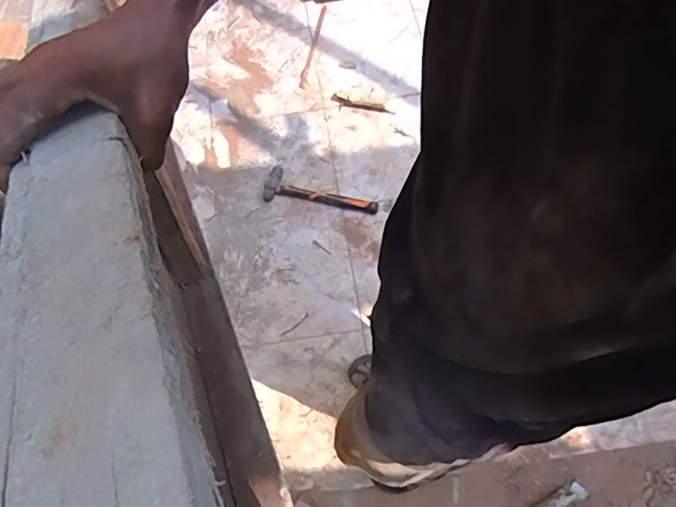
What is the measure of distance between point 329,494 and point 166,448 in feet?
3.96

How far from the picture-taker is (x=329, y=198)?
1589 mm

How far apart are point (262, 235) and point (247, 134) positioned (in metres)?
0.41

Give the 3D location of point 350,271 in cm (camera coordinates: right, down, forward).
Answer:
(3.6, 5.3, 147.9)

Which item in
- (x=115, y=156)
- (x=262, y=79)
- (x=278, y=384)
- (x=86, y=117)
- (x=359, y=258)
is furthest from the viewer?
(x=262, y=79)

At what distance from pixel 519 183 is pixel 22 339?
0.795 feet

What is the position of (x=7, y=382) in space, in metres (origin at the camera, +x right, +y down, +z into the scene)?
(-0.122, 0.048, 0.179)

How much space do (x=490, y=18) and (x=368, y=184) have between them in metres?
1.37

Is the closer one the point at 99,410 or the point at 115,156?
the point at 99,410

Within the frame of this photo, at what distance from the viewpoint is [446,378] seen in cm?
46.6

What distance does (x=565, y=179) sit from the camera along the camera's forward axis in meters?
0.22

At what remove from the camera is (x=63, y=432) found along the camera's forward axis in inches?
6.30

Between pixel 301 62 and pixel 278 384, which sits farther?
pixel 301 62

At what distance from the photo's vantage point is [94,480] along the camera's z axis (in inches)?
5.80

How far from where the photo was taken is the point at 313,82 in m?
1.80

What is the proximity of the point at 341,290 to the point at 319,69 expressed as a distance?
87.4cm

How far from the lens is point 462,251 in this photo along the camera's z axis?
38.2 centimetres

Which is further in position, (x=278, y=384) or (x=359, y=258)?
(x=359, y=258)

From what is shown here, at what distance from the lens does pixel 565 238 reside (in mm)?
239

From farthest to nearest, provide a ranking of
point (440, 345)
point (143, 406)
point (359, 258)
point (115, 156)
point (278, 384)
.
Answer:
point (359, 258)
point (278, 384)
point (440, 345)
point (115, 156)
point (143, 406)

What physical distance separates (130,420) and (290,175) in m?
1.50

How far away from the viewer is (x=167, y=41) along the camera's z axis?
327 millimetres

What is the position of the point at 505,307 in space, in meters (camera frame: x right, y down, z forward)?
(0.114, 0.037, 0.339)
